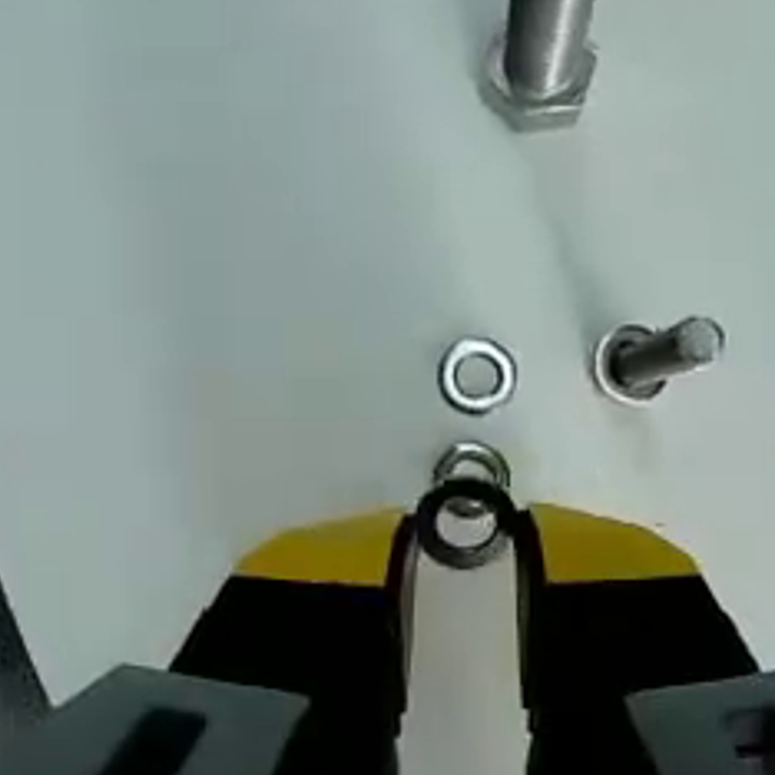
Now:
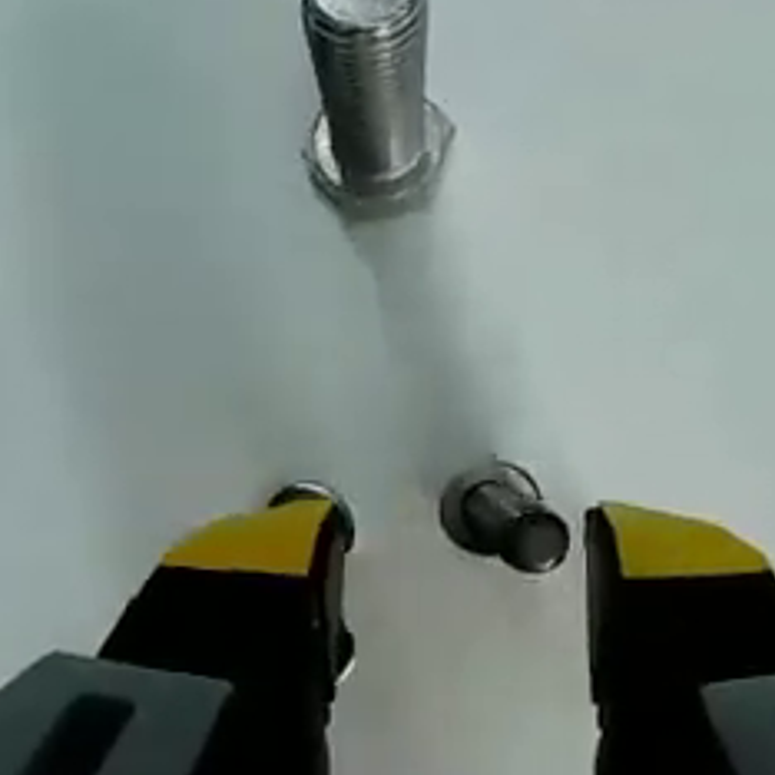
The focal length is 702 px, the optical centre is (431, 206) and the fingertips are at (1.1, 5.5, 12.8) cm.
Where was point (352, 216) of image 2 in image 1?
[518, 127]
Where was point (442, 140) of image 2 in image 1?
[587, 70]
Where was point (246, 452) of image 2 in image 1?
[422, 356]
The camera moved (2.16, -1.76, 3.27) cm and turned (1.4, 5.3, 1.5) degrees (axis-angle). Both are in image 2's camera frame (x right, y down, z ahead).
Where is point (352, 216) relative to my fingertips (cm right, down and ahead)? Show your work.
Same point in image 1: (518, 127)
Lens distortion: small
Without the rotation = (518, 127) rotated by (-1.4, -5.3, -1.5) degrees = (451, 143)
Parallax in x = 451 - 352 = 99 px
Pixels from centre = 451 - 431 = 20 px
Depth = (focal length * move right - pixels from centre * move ahead) / parallax = (702 * 2.16 - 20 * 3.27) / 99 = (1516.32 - 65.4) / 99 = 1450.92 / 99 = 14.7 cm
Right of the camera = (x - centre x) * depth / focal length = (352 - 431) * 14.7 / 702 = -1.7 cm
Down from the camera = (y - centre y) * depth / focal length = (216 - 206) * 14.7 / 702 = 0.2 cm
From the fingertips = (right, down, depth) - fingertips = (-1.7, 0.2, 14.7) - (1.1, 5.5, 12.8) = (-2.8, -5.3, 1.9) cm
Is that point where the fingertips would close? no
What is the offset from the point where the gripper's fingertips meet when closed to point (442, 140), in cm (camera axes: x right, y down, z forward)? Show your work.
Same point in image 1: (587, 70)
Lens distortion: too large to triangulate
Estimated depth ≈ 14.5 cm
Right of the camera = (x - centre x) * depth / focal length = (442 - 431) * 14.5 / 702 = 0.2 cm
Down from the camera = (y - centre y) * depth / focal length = (140 - 206) * 14.5 / 702 = -1.4 cm
From the fingertips = (right, down, depth) - fingertips = (0.2, -1.4, 14.5) - (1.1, 5.5, 12.8) = (-0.9, -6.9, 1.7) cm
Is that point where the fingertips would close? no
